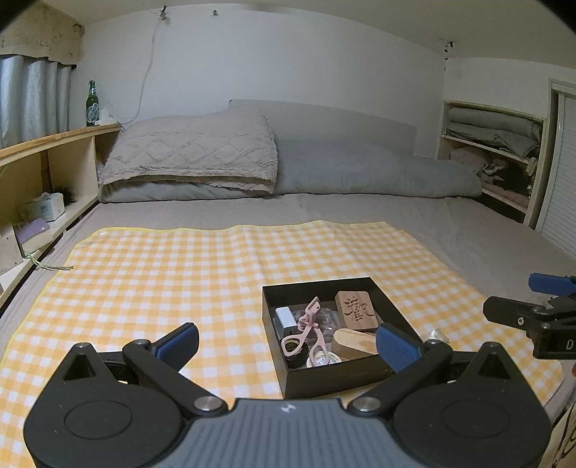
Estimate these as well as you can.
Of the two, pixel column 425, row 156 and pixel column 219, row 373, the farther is pixel column 425, row 156.
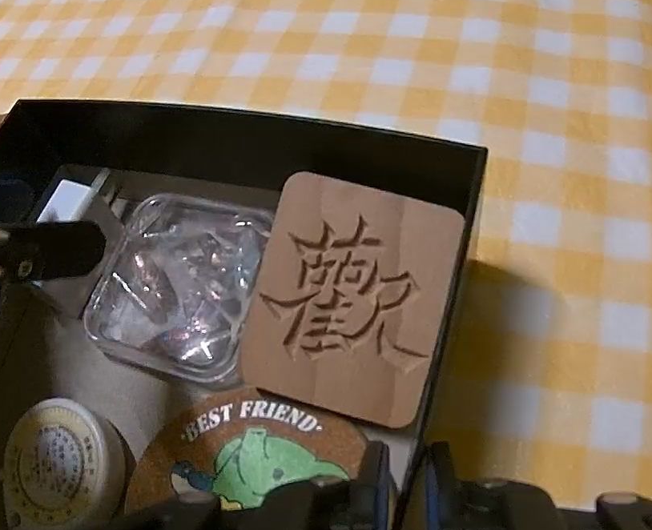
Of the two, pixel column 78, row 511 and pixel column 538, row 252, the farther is pixel column 538, row 252.
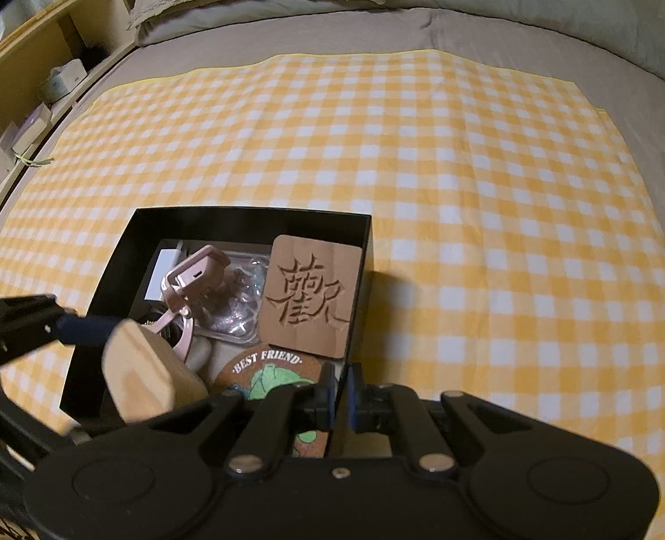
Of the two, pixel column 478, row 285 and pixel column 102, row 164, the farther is pixel column 102, row 164.
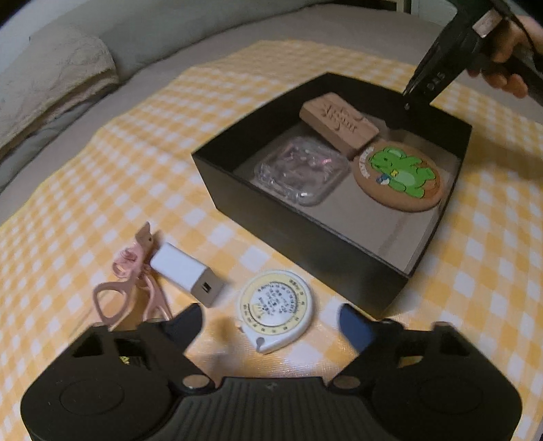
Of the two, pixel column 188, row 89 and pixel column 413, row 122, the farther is pixel column 188, row 89.
